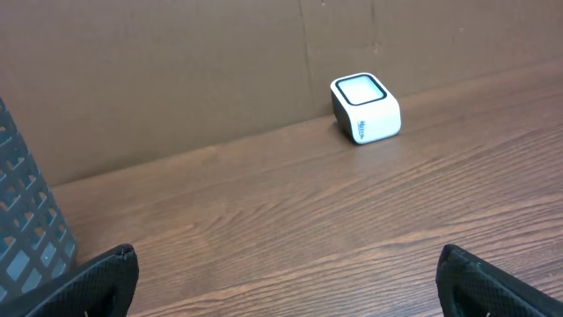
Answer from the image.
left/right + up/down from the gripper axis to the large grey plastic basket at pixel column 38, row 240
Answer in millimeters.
Left 212 millimetres, then down 100 millimetres
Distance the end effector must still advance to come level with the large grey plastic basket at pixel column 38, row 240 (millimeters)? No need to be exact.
118 millimetres
